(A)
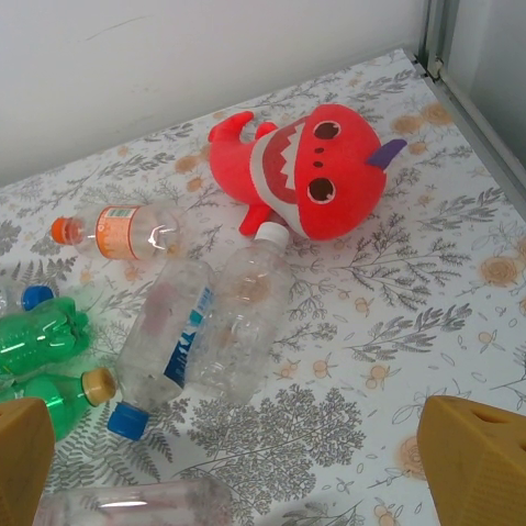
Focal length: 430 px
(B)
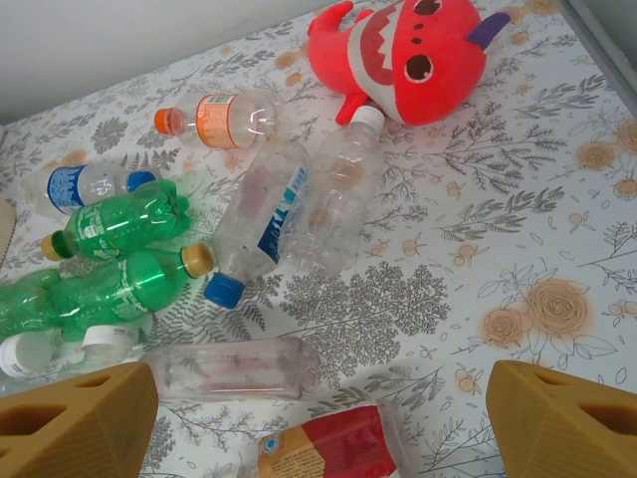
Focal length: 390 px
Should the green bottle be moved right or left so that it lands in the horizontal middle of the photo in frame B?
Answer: right
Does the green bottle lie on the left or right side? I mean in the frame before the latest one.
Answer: left
